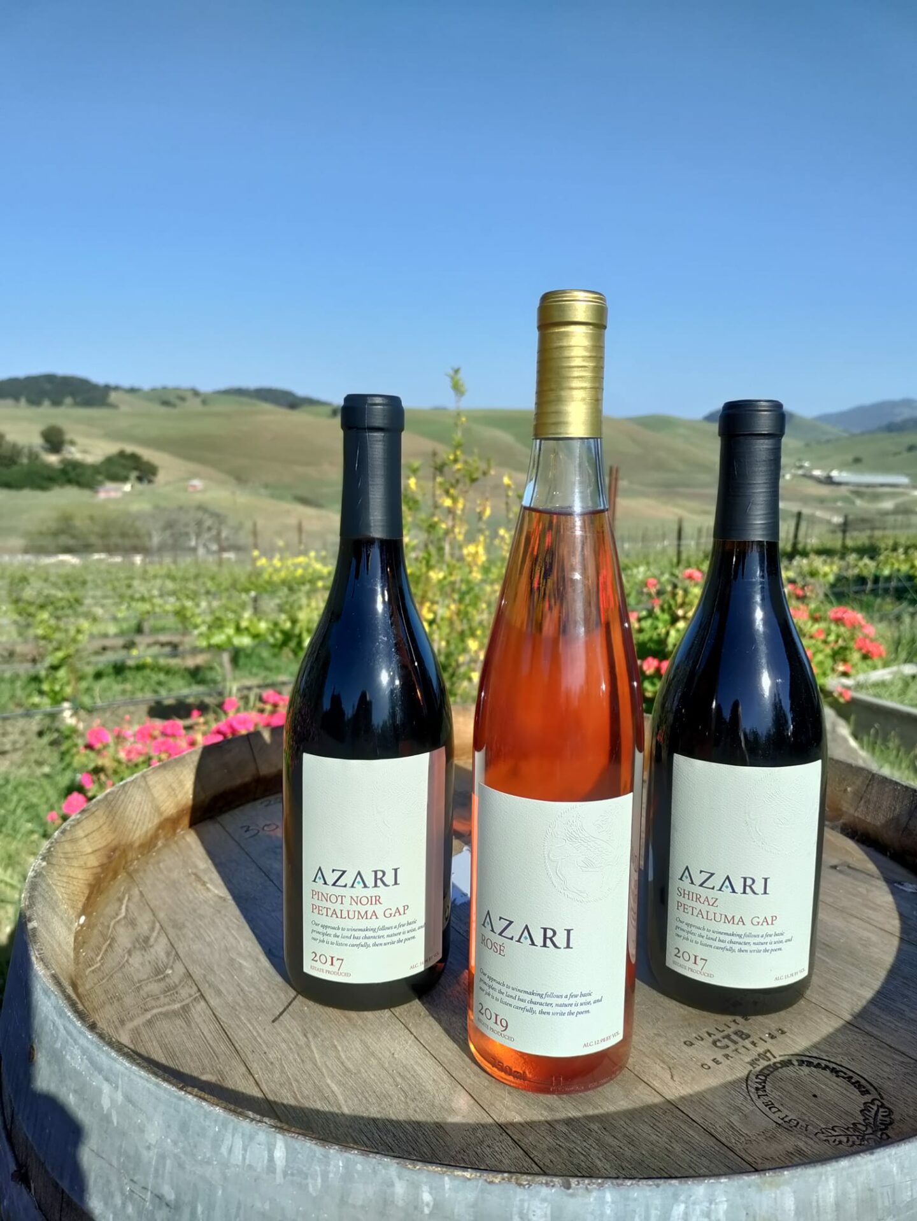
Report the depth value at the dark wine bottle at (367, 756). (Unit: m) That's 0.554 metres.
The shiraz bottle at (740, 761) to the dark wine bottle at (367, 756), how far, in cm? Roughly 18.8 centimetres in a straight line.
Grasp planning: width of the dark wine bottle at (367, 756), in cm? Probably around 7.9 centimetres.
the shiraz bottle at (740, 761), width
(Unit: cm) Looks like 8.1 centimetres.
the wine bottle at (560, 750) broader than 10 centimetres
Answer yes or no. no
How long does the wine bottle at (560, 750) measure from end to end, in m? Roughly 0.341 metres at its longest.
